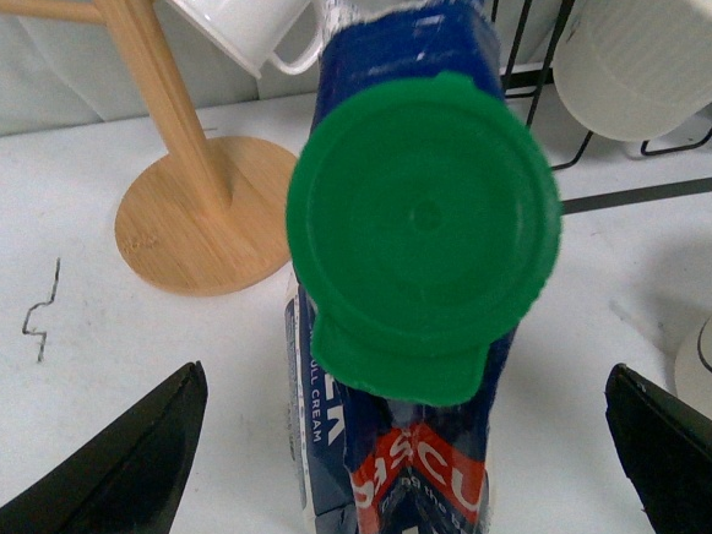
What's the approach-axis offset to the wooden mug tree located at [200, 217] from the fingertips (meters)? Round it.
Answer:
approximately 0.20 meters
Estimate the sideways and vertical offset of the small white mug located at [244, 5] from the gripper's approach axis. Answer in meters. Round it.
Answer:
left: 0.05 meters / up: 0.06 meters
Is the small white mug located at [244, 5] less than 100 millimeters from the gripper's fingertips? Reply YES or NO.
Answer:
NO
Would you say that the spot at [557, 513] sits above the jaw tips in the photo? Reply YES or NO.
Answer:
NO
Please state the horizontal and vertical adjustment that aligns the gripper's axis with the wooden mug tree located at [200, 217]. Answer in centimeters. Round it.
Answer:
left: 10 centimeters / down: 6 centimeters
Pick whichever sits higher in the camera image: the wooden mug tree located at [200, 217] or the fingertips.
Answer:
the wooden mug tree located at [200, 217]
